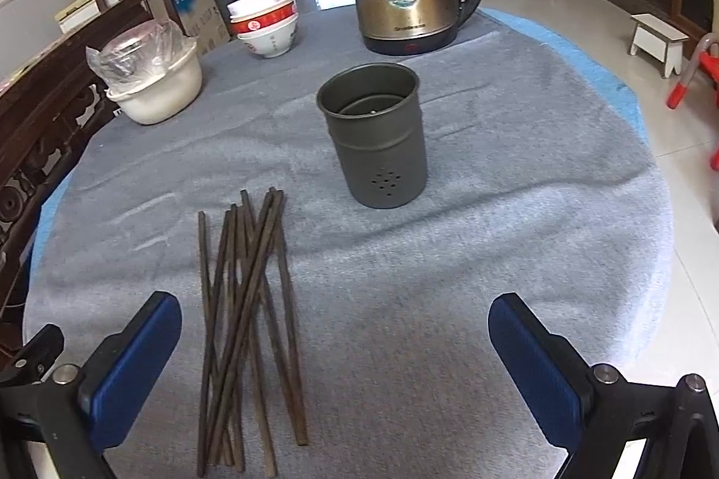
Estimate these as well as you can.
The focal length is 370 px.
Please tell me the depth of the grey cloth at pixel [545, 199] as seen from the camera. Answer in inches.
I'd say 10.7 in.
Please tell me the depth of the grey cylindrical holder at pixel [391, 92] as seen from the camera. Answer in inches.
I'd say 12.7 in.
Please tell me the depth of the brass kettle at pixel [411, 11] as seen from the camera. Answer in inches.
I'd say 18.7 in.
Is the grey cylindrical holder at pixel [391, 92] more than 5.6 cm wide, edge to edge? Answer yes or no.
yes
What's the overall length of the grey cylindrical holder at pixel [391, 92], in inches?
I'd say 4.9 in.
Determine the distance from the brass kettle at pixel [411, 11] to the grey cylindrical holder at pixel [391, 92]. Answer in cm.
My estimate is 23.1 cm.
